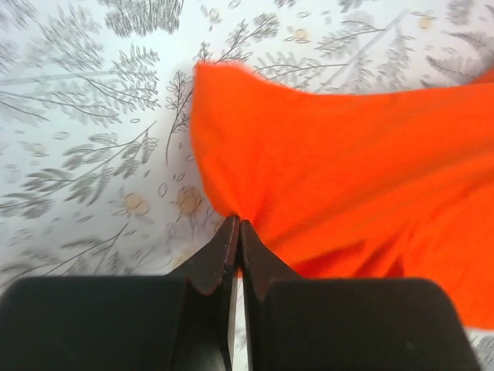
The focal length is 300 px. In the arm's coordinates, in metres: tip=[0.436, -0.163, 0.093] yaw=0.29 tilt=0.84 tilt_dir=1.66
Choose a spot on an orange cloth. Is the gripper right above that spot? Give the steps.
Orange cloth: at (356, 185)
Going straight down, the gripper lands at: (220, 210)
Offset right in the picture ≈ 0.106 m
Offset up in the picture ≈ 0.016 m
Picture right, in the arm's axes = (cos(yaw), sin(yaw)) = (cos(0.29), sin(0.29)) = (0.958, 0.286)
Picture up, in the arm's axes = (-sin(yaw), cos(yaw)) = (-0.286, 0.958)
Move = offset right × picture right + offset up × picture up = 0.106 × (0.958, 0.286) + 0.016 × (-0.286, 0.958) = (0.097, 0.046) m
Goal = tip + move = (0.436, -0.163) + (0.097, 0.046) = (0.533, -0.117) m
Length of the move = √(0.097² + 0.046²) = 0.107 m
Lined up (within 0.02 m)? 0.107 ≥ 0.02, so no
